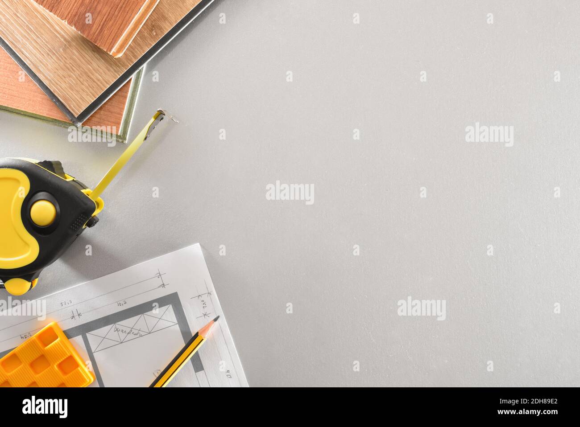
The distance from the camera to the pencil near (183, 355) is 31 centimetres.
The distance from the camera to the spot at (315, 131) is 33 centimetres.
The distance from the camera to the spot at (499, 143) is 33 centimetres.
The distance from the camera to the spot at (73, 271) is 32 centimetres.
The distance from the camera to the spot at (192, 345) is 31 centimetres.
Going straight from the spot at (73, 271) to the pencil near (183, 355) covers 9 centimetres.
